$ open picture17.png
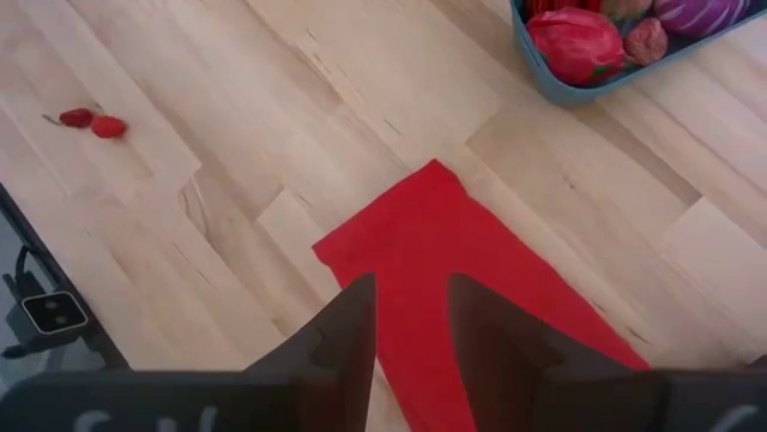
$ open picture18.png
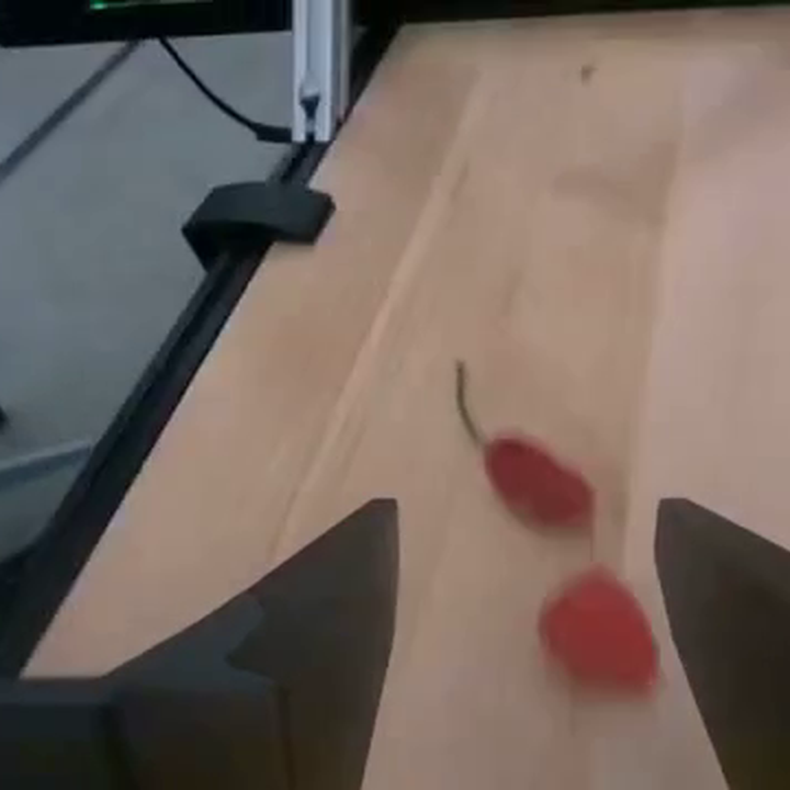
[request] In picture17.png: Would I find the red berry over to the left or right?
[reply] left
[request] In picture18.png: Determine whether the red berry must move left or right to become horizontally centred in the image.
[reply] left
